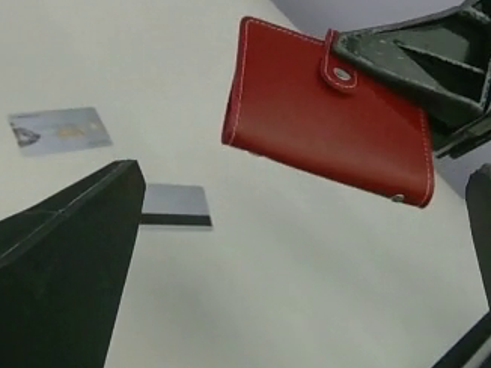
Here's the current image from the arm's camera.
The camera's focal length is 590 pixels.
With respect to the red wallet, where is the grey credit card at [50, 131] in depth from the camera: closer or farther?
farther
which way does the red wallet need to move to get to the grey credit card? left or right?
left
